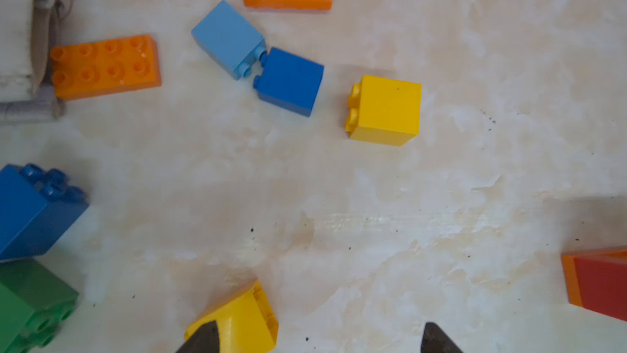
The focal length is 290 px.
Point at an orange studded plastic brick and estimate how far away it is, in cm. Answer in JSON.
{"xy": [110, 66], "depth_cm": 18.8}
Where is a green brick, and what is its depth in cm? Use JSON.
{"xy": [5, 312], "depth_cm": 14.9}
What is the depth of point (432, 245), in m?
0.201
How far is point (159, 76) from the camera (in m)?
0.200
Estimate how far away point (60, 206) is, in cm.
16.6
